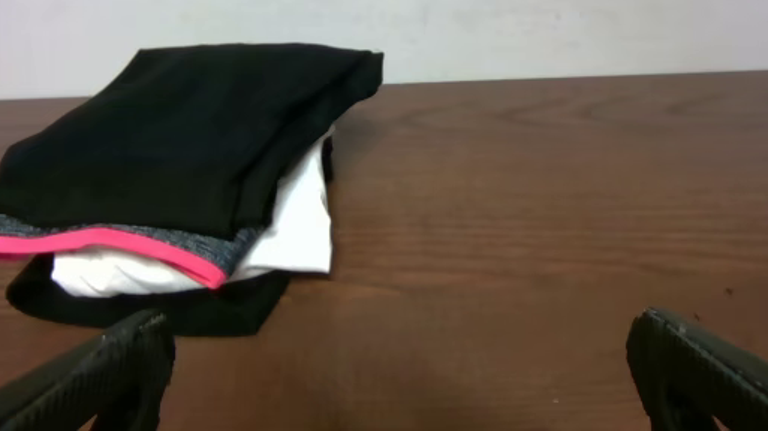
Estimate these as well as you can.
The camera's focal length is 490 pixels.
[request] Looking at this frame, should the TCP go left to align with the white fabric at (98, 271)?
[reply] Yes
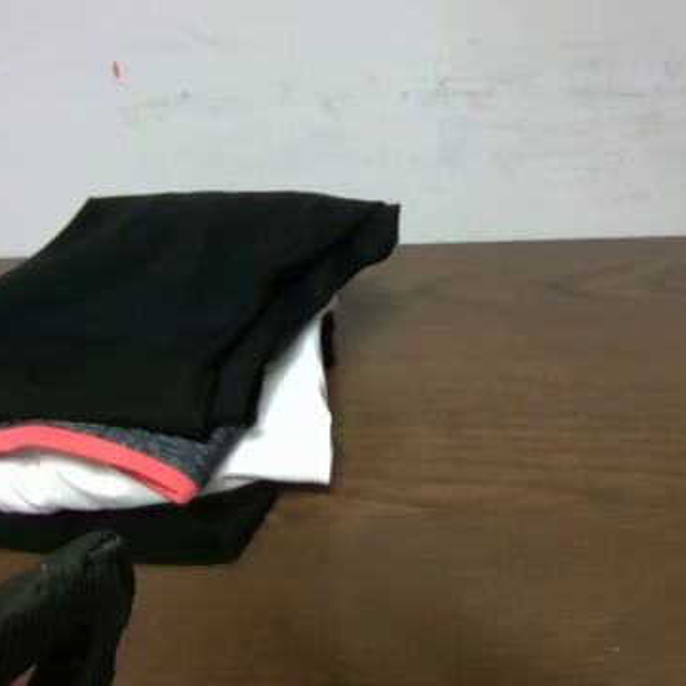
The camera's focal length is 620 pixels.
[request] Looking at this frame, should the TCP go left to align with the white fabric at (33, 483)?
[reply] Yes
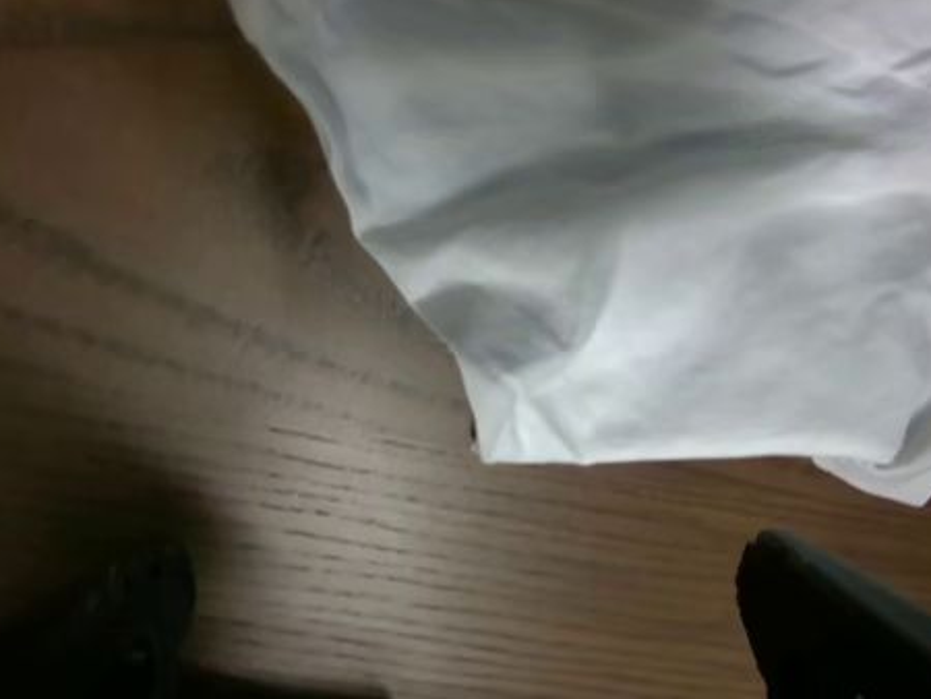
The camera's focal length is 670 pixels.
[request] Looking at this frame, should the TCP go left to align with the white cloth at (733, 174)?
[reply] No
